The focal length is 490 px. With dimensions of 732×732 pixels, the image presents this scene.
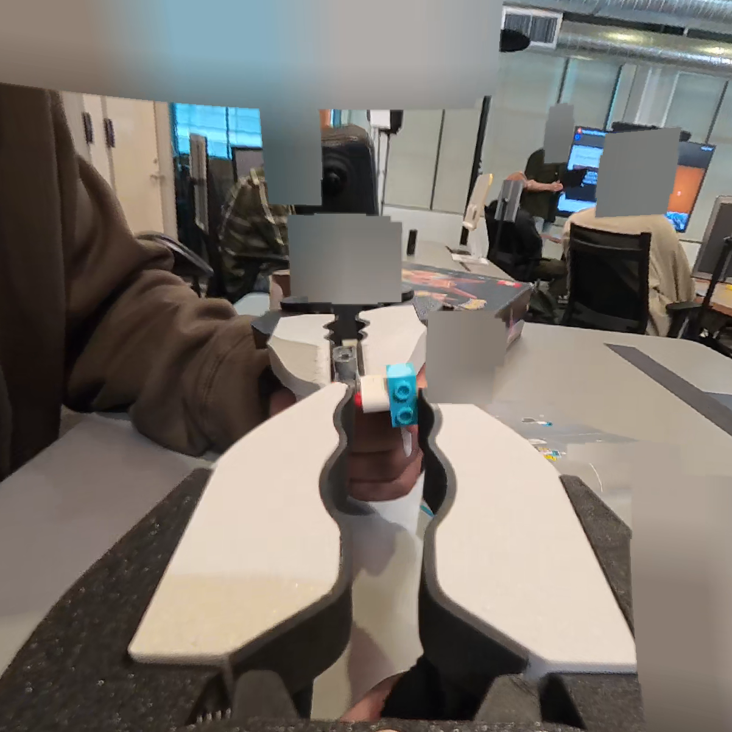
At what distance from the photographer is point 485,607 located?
66 millimetres

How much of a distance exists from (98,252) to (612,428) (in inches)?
17.60

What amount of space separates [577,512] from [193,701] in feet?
0.22

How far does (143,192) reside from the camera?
3765 mm

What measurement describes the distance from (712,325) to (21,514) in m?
3.19

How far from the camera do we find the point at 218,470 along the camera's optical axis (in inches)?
3.69

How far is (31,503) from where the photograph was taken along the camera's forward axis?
0.28 m

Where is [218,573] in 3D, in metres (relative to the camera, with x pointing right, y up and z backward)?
(-0.022, -0.031, -0.072)

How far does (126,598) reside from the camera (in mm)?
68

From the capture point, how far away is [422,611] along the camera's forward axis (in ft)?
0.24

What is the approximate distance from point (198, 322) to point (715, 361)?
729mm

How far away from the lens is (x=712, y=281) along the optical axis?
1890mm

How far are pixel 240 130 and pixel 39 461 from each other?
5280 mm

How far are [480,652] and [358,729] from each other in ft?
0.07

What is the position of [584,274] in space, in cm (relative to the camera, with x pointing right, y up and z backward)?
(100.0, 39.9, -223.3)

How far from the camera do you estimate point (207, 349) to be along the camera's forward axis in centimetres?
34.5

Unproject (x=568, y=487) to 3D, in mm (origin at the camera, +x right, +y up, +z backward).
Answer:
(39, -23, -89)

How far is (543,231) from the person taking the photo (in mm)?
4650
